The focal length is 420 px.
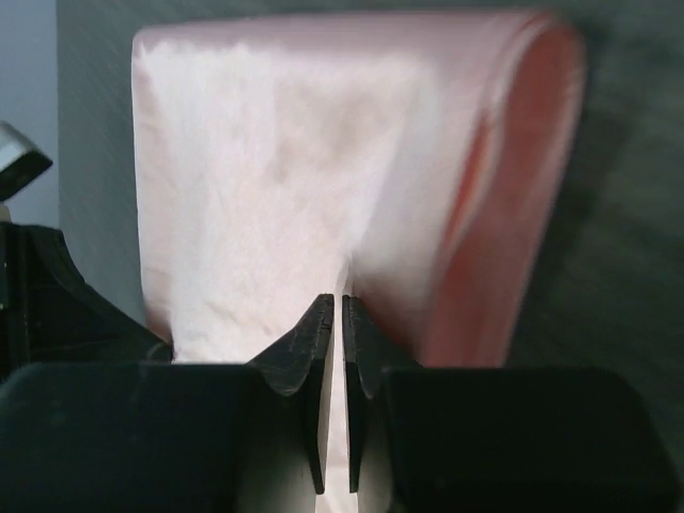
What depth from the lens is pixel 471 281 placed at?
0.12 metres

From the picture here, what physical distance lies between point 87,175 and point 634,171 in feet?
1.49

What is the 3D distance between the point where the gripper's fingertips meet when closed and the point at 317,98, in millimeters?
75

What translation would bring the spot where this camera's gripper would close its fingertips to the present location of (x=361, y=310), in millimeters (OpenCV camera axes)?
(8, -2, -23)

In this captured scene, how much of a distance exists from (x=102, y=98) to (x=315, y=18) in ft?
0.92

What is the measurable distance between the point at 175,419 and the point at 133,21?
32.4 cm

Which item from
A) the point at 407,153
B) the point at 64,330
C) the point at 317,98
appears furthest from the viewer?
the point at 64,330

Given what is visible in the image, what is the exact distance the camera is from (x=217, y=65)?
19.2cm

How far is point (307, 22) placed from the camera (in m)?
0.15

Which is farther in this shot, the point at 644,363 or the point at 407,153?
the point at 407,153

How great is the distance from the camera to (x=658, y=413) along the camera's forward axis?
91 millimetres

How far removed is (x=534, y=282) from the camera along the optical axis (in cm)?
10.8

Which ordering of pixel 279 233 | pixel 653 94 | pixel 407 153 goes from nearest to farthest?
pixel 653 94, pixel 407 153, pixel 279 233

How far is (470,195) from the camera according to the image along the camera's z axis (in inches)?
4.43

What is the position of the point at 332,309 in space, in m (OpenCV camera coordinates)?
(-0.003, 0.017, 0.135)

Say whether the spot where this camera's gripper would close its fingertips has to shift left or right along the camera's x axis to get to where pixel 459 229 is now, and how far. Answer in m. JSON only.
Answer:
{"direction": "right", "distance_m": 0.035}

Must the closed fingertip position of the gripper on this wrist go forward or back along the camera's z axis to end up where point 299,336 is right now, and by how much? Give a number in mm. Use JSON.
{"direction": "back", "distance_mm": 46}

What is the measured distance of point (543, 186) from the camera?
0.346ft

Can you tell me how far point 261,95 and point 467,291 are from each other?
11.7 cm

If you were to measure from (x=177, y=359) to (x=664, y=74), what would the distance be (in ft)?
0.96

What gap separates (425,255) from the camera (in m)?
0.12

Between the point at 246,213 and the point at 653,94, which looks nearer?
the point at 653,94

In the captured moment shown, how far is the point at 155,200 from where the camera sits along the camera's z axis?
262mm

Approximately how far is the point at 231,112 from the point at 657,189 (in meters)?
0.17

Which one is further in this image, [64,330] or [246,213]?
[64,330]

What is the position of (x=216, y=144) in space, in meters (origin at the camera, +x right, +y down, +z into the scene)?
(-0.063, -0.055, 0.207)

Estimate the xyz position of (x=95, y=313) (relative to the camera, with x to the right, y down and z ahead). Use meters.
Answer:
(-0.163, 0.038, 0.272)
